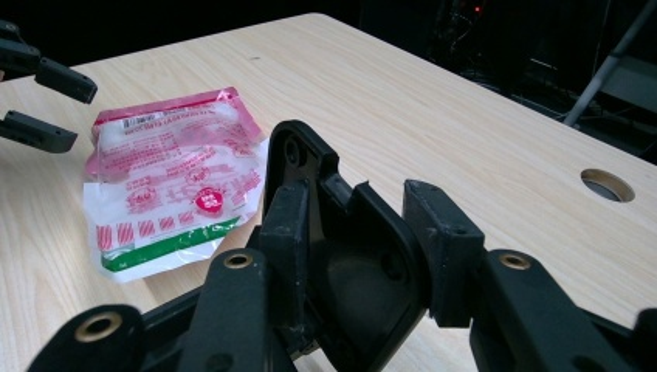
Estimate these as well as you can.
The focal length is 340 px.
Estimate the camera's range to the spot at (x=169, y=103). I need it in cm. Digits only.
35.9
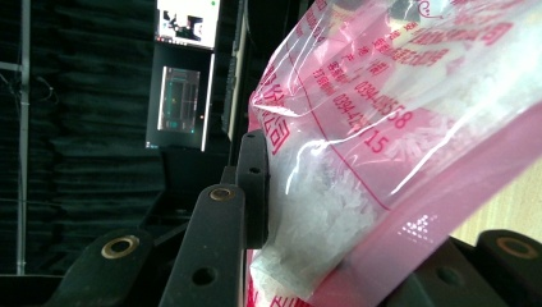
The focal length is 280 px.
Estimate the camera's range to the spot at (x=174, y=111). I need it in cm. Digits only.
174.5
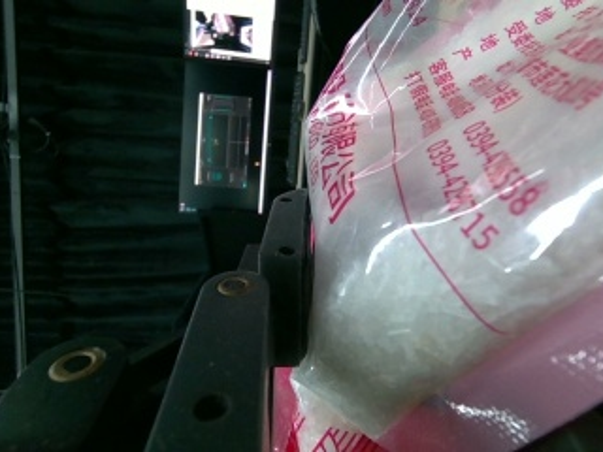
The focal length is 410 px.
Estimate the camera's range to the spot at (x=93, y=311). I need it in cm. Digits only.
233.4
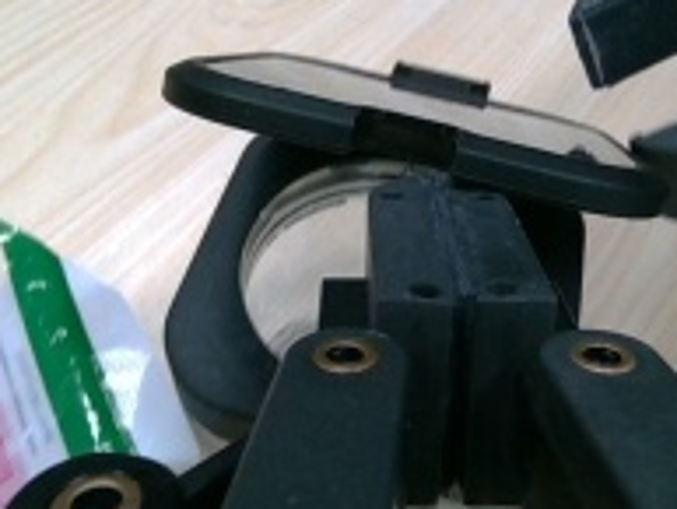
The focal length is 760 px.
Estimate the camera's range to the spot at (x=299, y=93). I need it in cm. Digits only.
14.5
